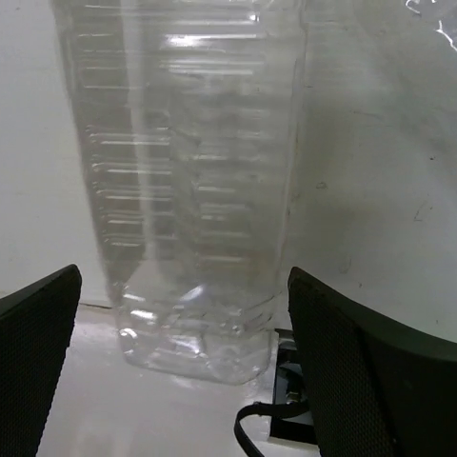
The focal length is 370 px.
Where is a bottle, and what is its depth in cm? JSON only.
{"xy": [183, 86], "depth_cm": 18.2}
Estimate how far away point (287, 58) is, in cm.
16.5
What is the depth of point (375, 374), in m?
0.075
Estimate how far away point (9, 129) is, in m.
0.219
